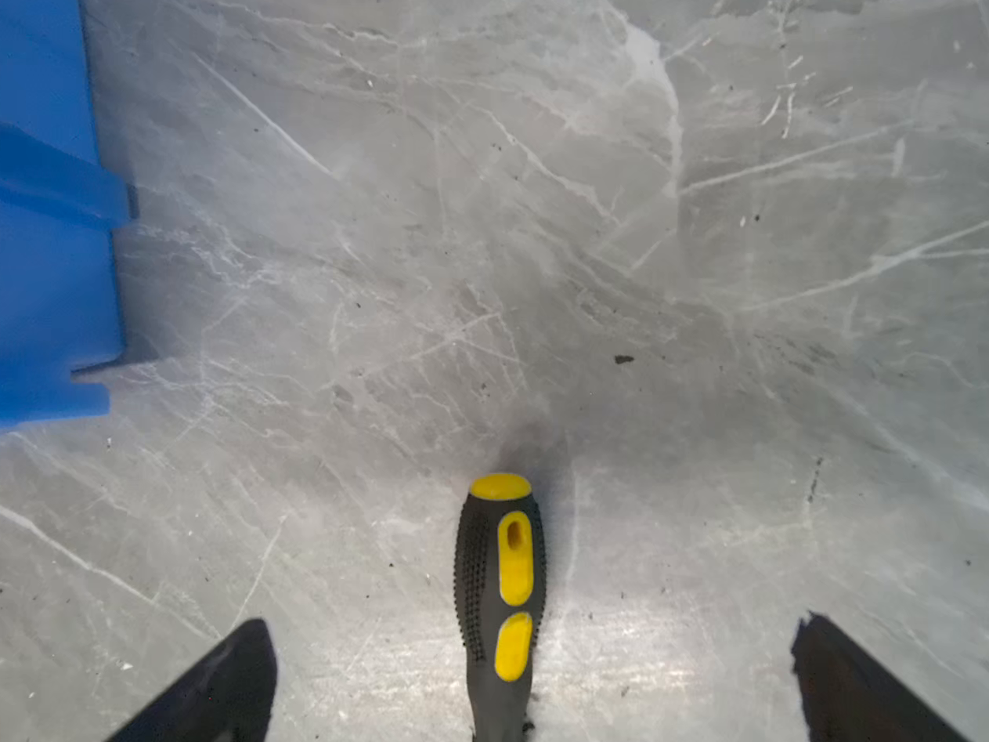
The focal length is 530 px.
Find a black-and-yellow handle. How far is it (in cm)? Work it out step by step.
Location: (502, 550)
Endpoints: (463, 637), (536, 637)
Size in the image = 536 − 463 = 73 px
Actual size ≈ 2.0 cm
Distance = focal length × actual size / size in the image = 530 × 2.0 / 73 = 14.5 cm
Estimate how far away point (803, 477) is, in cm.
15.9
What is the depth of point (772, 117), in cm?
16.4
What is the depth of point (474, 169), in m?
0.171
